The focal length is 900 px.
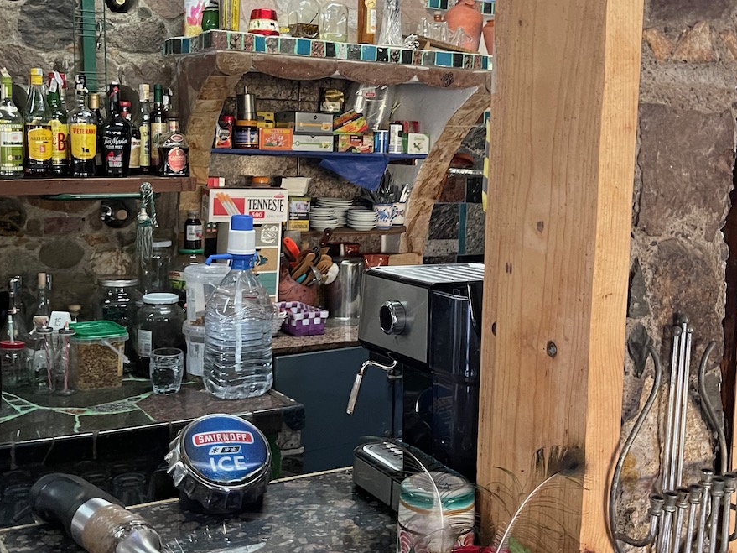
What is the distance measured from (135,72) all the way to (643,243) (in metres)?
2.52

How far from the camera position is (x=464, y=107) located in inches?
146

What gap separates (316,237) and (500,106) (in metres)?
2.72

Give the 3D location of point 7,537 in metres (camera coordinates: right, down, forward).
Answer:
(-0.53, 0.38, 1.32)

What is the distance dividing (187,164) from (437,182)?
1.23 meters

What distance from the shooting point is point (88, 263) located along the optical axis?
3.24m

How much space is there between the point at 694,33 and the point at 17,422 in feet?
6.45

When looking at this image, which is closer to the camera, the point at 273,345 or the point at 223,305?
the point at 223,305

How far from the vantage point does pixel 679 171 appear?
1.12 m

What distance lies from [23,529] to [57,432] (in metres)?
0.99

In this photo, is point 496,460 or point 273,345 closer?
point 496,460

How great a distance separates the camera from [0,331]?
2.88 m

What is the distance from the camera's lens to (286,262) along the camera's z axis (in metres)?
3.72

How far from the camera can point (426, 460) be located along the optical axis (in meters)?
1.37

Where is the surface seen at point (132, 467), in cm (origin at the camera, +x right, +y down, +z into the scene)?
(-63, 51, 242)

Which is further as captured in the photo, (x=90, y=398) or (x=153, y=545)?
(x=90, y=398)

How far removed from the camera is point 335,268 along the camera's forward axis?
3766 millimetres

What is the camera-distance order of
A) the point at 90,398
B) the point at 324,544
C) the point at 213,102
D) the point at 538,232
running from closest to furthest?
the point at 538,232 → the point at 324,544 → the point at 90,398 → the point at 213,102

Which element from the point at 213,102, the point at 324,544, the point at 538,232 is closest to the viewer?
the point at 538,232

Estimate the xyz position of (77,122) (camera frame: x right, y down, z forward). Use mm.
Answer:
(-939, -499, 2869)

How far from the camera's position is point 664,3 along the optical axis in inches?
42.4

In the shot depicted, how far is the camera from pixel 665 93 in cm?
109

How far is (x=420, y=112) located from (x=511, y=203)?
2818 mm
